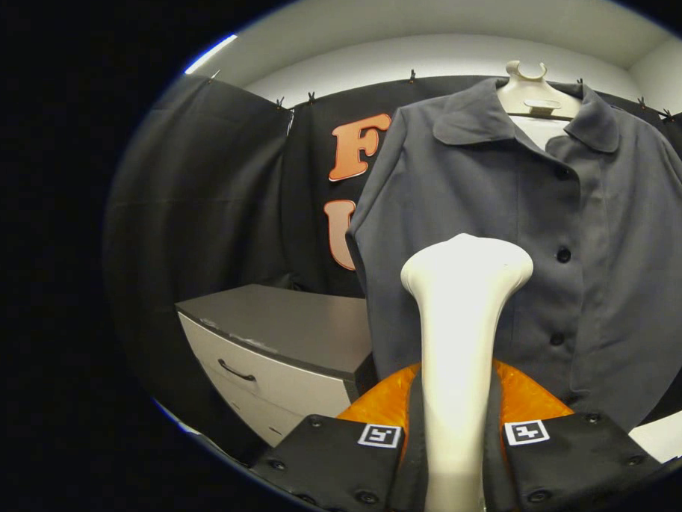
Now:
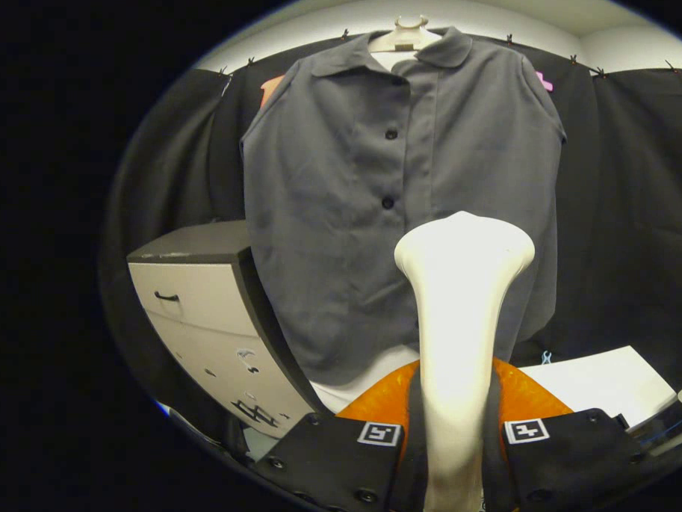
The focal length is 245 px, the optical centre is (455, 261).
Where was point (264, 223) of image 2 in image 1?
[394, 350]
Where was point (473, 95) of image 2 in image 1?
[636, 197]
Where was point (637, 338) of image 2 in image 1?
out of view
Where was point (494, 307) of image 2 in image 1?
moved
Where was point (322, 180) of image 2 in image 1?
hidden
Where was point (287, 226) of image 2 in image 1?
hidden
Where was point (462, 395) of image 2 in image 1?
on the gripper
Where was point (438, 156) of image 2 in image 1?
[614, 280]
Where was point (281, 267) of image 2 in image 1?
hidden
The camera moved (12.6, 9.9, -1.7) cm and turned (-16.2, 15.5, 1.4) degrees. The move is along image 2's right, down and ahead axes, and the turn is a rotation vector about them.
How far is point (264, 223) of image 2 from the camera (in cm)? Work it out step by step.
In image 1: (394, 350)
Lens distortion: too large to triangulate
Depth ≈ 24.7 cm
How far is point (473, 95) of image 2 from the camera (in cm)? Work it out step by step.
In image 1: (636, 197)
Lens distortion: too large to triangulate
Depth ≈ 25.8 cm
